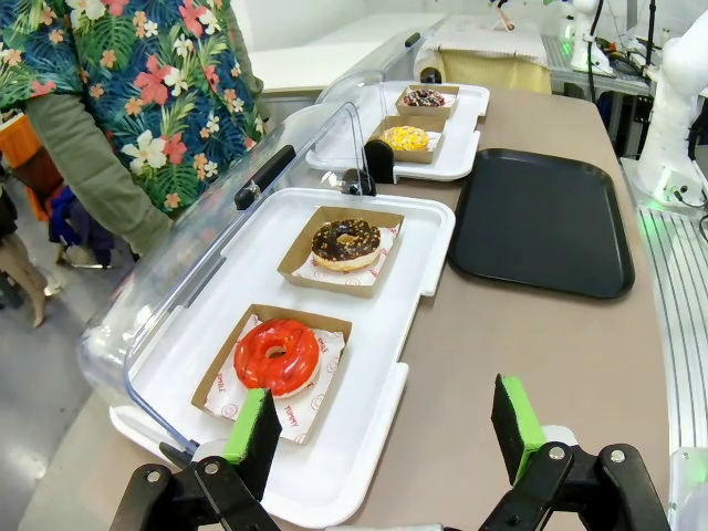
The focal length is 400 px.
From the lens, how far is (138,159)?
53.3 centimetres

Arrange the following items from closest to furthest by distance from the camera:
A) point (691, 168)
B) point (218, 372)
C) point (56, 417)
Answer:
1. point (218, 372)
2. point (691, 168)
3. point (56, 417)

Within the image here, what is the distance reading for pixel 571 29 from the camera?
6.744ft

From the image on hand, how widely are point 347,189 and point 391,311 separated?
0.229m

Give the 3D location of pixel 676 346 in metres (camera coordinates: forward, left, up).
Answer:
(0.525, -0.533, -0.103)

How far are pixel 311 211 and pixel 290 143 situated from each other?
0.233 meters

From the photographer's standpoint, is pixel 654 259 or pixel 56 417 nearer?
pixel 654 259

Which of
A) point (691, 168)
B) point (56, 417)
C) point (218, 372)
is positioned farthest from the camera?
point (56, 417)

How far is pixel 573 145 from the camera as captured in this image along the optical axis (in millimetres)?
720

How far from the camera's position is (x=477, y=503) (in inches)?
12.20

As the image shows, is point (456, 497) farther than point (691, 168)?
No

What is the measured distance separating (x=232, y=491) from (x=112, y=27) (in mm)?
630

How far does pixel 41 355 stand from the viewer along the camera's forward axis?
5.550ft

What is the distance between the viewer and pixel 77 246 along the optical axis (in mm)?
2117

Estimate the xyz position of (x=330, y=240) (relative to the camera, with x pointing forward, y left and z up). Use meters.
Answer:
(0.529, 0.042, 0.061)

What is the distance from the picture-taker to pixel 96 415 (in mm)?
1357

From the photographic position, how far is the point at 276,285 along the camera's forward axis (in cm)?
52.3

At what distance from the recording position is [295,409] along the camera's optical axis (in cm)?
39.3

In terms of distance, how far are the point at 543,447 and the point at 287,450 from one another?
318mm

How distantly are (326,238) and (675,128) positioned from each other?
2.712 feet

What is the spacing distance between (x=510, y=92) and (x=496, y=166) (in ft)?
1.480

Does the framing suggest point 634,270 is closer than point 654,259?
Yes

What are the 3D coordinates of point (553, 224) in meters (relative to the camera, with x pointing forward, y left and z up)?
(0.549, -0.288, 0.094)
